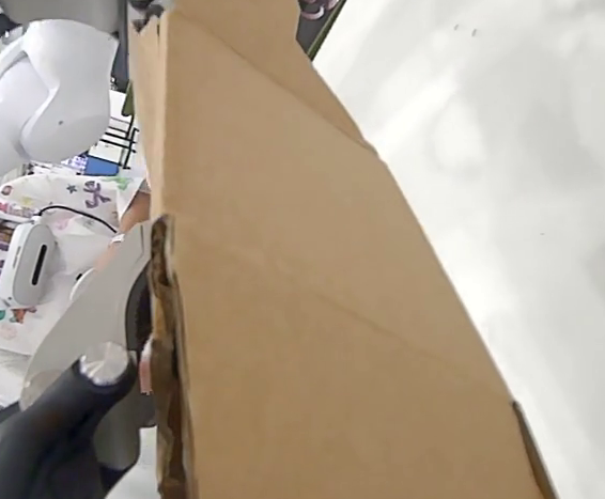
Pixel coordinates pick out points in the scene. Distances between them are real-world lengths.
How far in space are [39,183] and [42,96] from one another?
52.5 centimetres

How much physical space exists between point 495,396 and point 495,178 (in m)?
0.223

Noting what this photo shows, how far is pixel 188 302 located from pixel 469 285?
263 millimetres

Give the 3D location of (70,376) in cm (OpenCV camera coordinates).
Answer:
(-3.7, 2.0, 7.5)

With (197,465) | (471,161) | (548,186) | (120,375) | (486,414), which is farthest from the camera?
(471,161)

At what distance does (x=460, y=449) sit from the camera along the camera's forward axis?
0.087 metres

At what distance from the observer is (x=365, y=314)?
0.090m

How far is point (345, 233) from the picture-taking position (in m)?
0.102

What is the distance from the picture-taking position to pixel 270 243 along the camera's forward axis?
0.085 metres

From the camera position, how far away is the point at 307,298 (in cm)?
8.2

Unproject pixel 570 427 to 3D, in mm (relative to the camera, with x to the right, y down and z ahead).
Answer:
(108, 73, 237)

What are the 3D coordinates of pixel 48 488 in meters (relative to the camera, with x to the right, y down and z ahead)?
(-0.035, 0.033, 0.065)

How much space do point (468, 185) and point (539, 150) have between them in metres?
0.049

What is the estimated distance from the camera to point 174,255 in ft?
0.227

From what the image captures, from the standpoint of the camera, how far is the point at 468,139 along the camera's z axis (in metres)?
0.329

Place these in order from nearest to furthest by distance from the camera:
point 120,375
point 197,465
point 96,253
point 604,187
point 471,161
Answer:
1. point 197,465
2. point 120,375
3. point 604,187
4. point 471,161
5. point 96,253

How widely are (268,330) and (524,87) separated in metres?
0.272

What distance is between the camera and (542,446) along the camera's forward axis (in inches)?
9.70

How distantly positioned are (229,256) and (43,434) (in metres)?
0.037

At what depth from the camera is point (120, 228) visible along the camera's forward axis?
89.3 cm

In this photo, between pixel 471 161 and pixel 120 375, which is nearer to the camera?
pixel 120 375

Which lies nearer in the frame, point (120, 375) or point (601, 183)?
point (120, 375)

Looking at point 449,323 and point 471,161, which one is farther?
point 471,161
